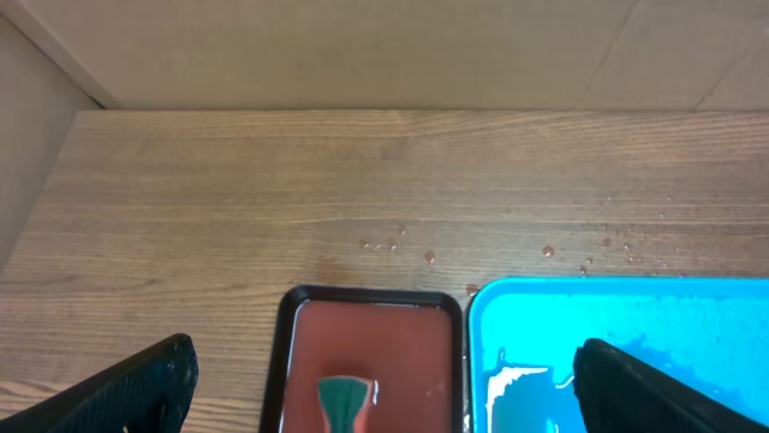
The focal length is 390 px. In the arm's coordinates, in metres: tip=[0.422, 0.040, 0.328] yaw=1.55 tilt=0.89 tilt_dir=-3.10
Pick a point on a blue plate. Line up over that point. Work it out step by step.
Blue plate: at (685, 322)
Where the gripper would land: (405, 388)
Offset right in the image ≈ 0.289 m
Offset up in the image ≈ 0.064 m
Image right, in the arm's axes = (cos(yaw), sin(yaw)) = (cos(1.55), sin(1.55)) = (0.021, 1.000)
Image up, in the arm's axes = (-sin(yaw), cos(yaw)) = (-1.000, 0.021)
Move = offset right × image right + offset up × image up = 0.289 × (0.021, 1.000) + 0.064 × (-1.000, 0.021) = (-0.058, 0.290) m
Target = tip + move = (0.422, 0.040) + (-0.058, 0.290) = (0.364, 0.330) m
Distance to move = √((-0.058)² + 0.290²) = 0.296 m
Lined up to begin with (within 0.02 m)? 0.296 ≥ 0.02, so no
